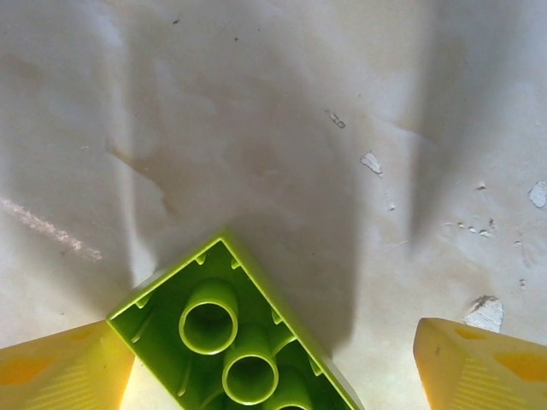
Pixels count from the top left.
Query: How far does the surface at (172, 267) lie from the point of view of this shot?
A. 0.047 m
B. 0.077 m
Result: B.
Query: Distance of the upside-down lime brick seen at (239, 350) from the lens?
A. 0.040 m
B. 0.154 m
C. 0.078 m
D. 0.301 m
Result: C.
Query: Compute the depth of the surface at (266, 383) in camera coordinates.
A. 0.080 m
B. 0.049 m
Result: A.
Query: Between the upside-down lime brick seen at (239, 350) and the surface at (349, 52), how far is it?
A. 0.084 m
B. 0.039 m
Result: A.
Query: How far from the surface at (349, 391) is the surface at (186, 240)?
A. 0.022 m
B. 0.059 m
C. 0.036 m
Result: B.
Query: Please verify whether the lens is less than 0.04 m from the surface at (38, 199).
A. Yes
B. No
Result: B.
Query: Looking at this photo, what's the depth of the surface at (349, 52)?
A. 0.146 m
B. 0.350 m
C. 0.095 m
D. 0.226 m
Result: C.
